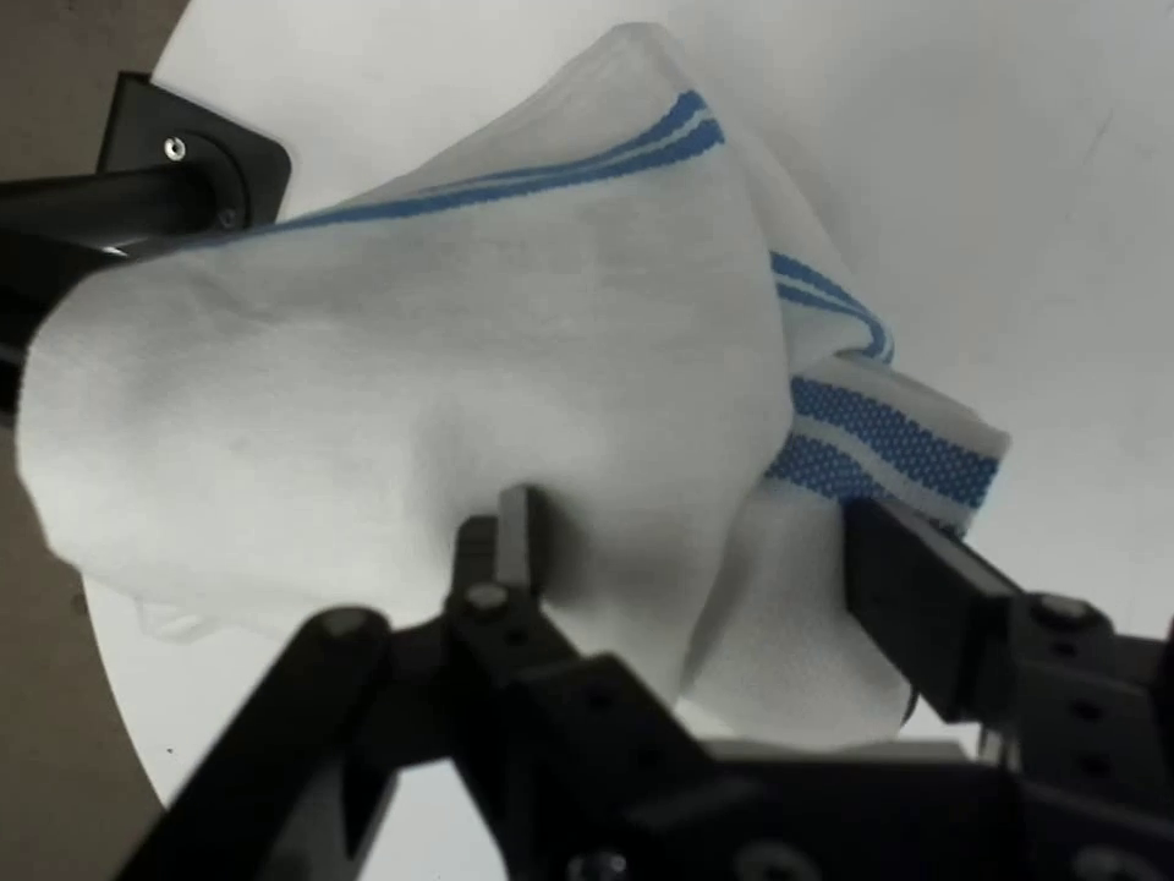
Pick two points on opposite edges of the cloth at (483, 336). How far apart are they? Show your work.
True size ≈ 17.0 cm
Edge pixels: (139, 262), (1003, 450)
Apparent size = √((1003 − 139)² + (450 − 262)²) = 884 px
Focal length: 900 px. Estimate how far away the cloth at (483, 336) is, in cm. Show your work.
Distance = focal length × true size / apparent size = 900 × 17.0 / 884 = 17.3 cm
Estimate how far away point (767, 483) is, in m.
0.160
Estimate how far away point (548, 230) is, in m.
0.175
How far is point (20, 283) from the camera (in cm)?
21.6
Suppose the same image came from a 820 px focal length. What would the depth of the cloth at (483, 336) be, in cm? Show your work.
Distance = focal length × true size / apparent size = 820 × 17.0 / 884 = 15.8 cm
